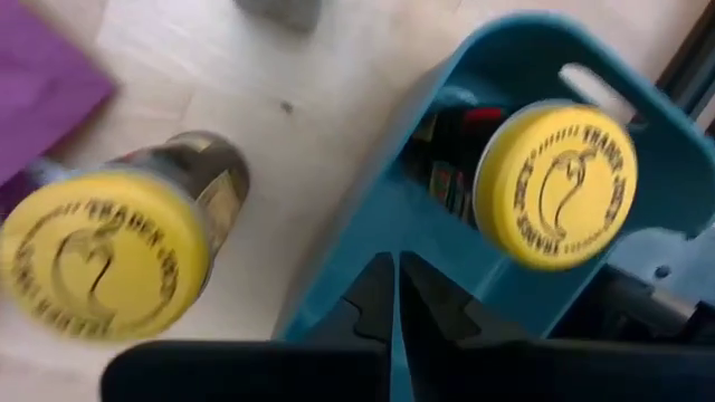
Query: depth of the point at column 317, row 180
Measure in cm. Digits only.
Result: 20.6
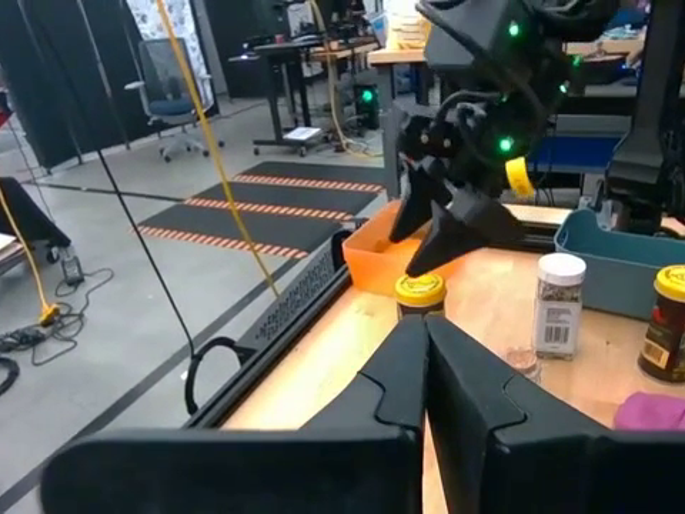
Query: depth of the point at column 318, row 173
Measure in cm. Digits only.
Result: 391.6
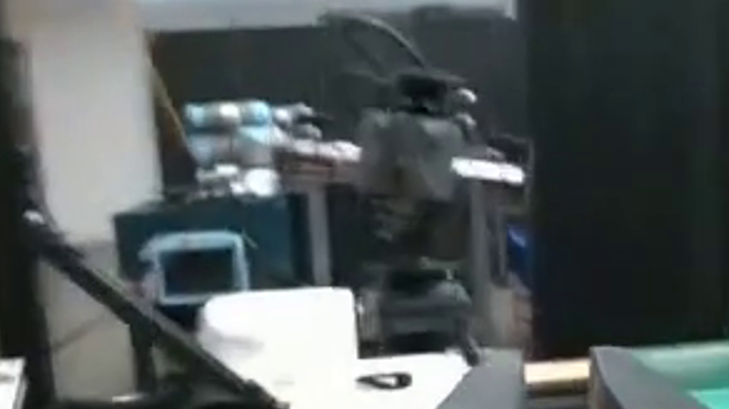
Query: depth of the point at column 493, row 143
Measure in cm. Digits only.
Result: 61.5
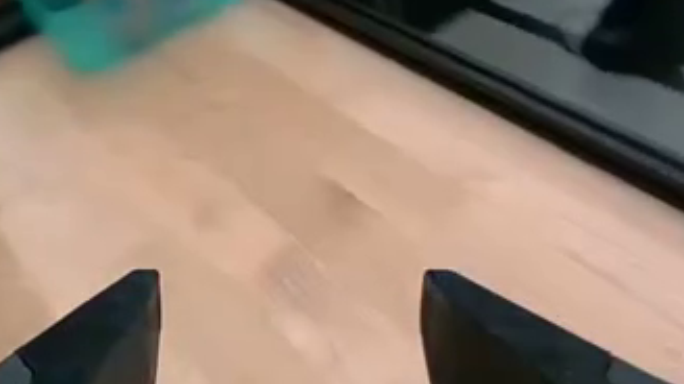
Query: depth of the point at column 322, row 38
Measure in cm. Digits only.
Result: 54.2
